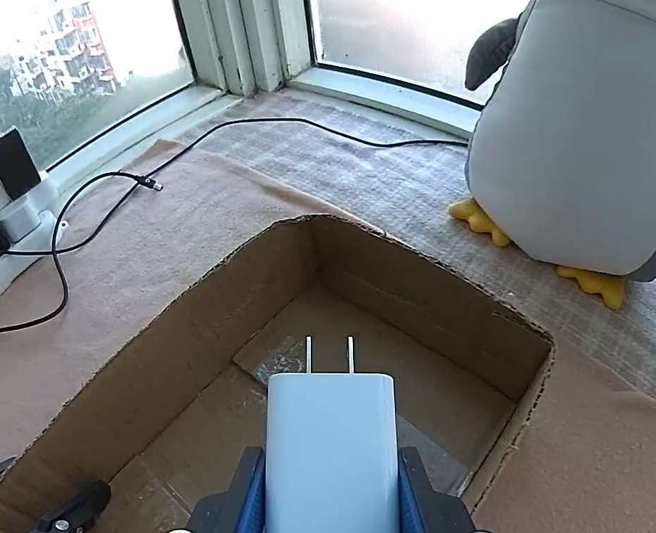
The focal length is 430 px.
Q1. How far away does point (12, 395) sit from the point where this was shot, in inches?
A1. approx. 10.2 in

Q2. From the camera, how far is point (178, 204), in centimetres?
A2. approx. 39.0 cm

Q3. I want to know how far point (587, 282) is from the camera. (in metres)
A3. approx. 0.280 m

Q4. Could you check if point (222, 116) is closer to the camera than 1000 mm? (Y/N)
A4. Y

